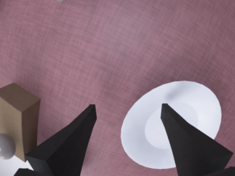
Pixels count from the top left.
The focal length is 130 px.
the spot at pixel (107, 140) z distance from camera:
7 inches
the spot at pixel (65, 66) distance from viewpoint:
6 inches
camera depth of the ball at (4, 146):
5 inches
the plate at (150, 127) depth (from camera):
6 inches
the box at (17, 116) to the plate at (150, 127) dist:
7 inches
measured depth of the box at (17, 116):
5 inches
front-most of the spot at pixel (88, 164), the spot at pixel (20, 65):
the spot at pixel (20, 65)
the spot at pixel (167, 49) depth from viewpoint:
5 inches
